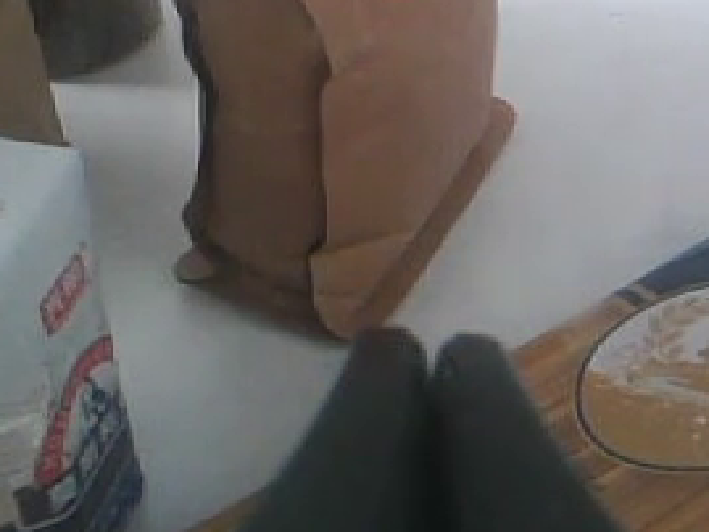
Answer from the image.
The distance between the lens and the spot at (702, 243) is 362mm.
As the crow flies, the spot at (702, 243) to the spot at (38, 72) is 195mm.
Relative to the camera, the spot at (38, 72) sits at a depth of 377mm.
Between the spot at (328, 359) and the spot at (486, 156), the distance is 97mm.
